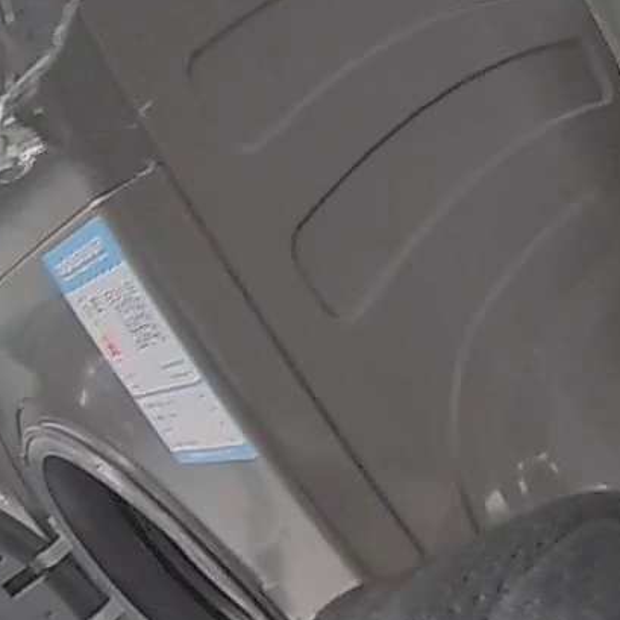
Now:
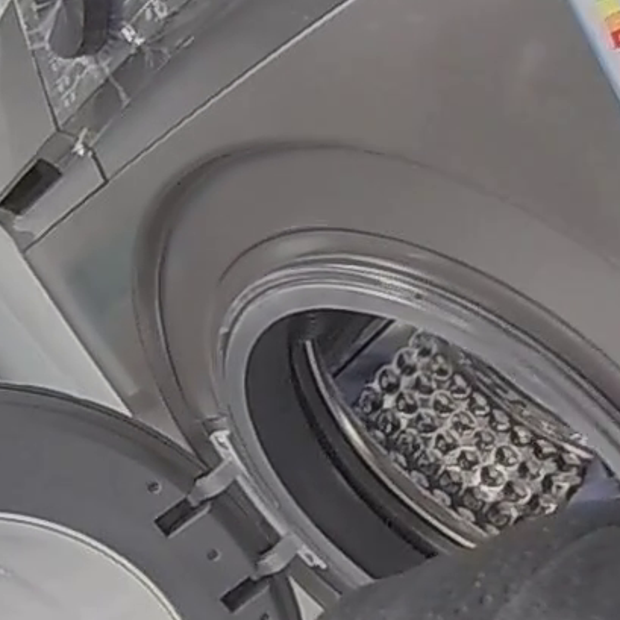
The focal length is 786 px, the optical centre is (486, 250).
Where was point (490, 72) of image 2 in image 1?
[72, 349]
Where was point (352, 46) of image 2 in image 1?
[11, 310]
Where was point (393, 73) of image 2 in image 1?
[34, 333]
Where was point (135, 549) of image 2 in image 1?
out of view
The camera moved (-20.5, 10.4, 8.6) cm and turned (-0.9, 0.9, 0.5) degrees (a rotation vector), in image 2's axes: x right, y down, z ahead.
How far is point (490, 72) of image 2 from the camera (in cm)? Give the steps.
In image 1: (72, 349)
Lens distortion: too large to triangulate
Depth by eye ≈ 26.2 cm
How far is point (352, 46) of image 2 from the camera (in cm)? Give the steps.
In image 1: (11, 310)
Lens distortion: too large to triangulate
Depth by eye ≈ 28.5 cm
